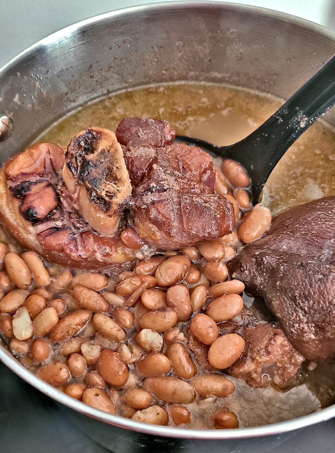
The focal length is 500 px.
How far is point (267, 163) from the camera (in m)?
0.218
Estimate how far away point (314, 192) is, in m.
0.228
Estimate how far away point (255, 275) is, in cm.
19.3
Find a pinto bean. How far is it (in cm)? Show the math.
Location: (170, 389)
Opposite edges: (144, 382), (195, 396)
Span in the image = √((195 − 144)² + (396 − 382)²) = 53 px
Real span ≈ 1.8 cm
Depth = focal length × real span ÷ span in the image = 500 × 1.8 ÷ 53 = 17.0 cm
